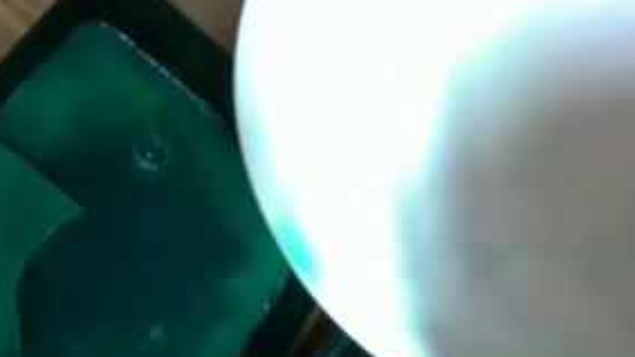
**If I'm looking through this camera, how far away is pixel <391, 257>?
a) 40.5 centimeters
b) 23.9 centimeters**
b

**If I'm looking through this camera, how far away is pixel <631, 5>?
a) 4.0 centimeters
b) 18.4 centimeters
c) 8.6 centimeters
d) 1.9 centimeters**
b

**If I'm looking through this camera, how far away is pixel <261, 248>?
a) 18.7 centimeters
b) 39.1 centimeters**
b

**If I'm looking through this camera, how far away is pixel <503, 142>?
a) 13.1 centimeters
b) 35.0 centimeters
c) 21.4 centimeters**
c

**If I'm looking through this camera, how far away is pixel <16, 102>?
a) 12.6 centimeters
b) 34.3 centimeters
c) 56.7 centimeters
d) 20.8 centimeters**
b

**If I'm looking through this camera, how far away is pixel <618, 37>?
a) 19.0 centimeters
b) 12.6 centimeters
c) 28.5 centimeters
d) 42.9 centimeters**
a

